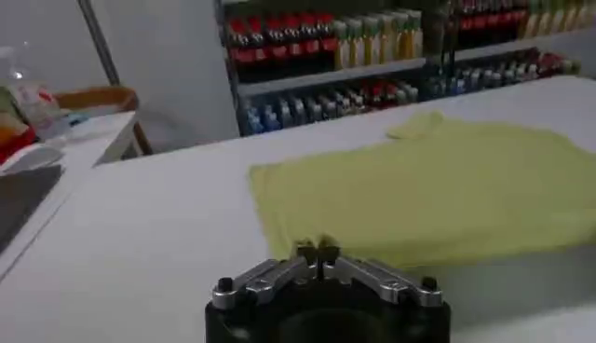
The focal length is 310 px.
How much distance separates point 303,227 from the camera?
1.287 ft

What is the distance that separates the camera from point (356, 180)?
47.6cm

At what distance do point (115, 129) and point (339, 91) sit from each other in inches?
42.91

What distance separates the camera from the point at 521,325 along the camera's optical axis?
0.257 m

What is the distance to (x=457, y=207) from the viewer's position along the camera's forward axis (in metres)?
0.392

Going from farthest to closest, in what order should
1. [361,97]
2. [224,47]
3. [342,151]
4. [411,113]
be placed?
[361,97], [224,47], [411,113], [342,151]

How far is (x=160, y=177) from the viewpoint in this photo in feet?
1.830

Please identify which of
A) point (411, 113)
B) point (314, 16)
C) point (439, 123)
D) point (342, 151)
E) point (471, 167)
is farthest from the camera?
point (314, 16)

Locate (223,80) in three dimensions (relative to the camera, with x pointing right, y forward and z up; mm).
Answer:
(-451, 1821, 561)

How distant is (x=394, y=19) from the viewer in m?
1.360

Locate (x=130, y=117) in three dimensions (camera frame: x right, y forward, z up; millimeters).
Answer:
(-495, 899, 169)

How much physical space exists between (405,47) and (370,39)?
0.191m

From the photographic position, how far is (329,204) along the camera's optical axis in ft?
1.410

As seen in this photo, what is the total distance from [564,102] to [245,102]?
128.2 cm

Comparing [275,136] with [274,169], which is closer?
[274,169]

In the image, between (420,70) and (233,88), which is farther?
(420,70)

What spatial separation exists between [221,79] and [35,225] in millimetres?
1494

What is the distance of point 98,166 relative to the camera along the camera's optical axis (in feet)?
2.084

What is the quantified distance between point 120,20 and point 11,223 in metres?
1.515

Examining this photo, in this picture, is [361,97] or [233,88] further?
[361,97]

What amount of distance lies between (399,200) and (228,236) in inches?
9.25

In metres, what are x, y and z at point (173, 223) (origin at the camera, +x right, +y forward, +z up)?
(-0.179, 0.436, -0.068)

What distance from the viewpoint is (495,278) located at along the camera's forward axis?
300 mm
